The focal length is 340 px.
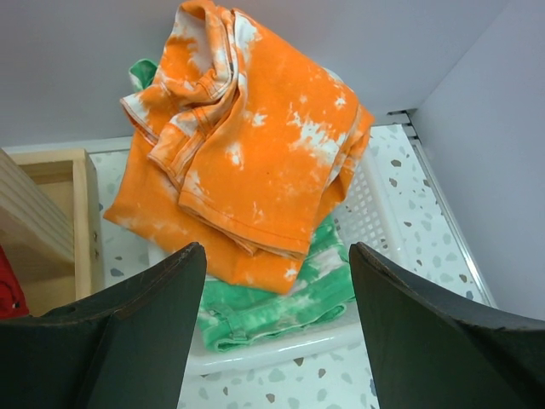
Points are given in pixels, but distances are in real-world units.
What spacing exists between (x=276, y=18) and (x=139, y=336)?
39.2cm

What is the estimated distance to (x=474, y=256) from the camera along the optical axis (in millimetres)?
553

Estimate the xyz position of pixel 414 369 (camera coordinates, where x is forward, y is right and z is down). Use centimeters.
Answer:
(8.0, 3.2, 3.8)

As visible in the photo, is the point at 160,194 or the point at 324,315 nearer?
the point at 160,194

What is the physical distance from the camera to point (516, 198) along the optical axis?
1.561 feet

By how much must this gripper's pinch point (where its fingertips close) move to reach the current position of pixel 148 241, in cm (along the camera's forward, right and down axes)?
(15.1, -11.6, 1.1)

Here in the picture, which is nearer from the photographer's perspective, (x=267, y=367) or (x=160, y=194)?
(x=160, y=194)

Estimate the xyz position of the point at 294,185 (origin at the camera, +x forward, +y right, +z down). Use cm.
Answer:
(37.0, 1.6, -2.7)

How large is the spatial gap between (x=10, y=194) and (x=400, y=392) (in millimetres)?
261

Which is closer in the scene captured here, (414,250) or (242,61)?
(242,61)

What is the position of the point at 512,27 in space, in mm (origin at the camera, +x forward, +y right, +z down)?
(450, 316, -247)

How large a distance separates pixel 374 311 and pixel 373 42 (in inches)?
17.38

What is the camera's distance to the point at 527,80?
44.0cm

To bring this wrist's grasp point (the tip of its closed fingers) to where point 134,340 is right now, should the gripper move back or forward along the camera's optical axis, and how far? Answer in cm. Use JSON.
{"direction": "back", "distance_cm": 7.1}

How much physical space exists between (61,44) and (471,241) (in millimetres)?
630

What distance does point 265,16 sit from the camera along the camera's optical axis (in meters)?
0.38

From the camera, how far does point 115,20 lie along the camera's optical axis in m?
0.34

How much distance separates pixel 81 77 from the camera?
0.39 metres

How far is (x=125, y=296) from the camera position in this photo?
3.38 inches

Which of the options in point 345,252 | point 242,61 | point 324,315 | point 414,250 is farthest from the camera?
point 414,250

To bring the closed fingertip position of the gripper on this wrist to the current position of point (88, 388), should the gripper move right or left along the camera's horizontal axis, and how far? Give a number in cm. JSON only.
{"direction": "left", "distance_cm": 3.5}

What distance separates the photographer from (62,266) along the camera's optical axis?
354 mm

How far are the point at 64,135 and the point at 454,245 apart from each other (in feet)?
1.95

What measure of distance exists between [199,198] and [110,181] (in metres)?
0.20

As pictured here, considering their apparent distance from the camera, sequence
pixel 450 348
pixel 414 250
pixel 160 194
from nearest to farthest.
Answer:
pixel 450 348
pixel 160 194
pixel 414 250

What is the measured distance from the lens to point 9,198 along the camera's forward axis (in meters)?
0.22

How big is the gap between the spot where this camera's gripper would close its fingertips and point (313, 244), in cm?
28.7
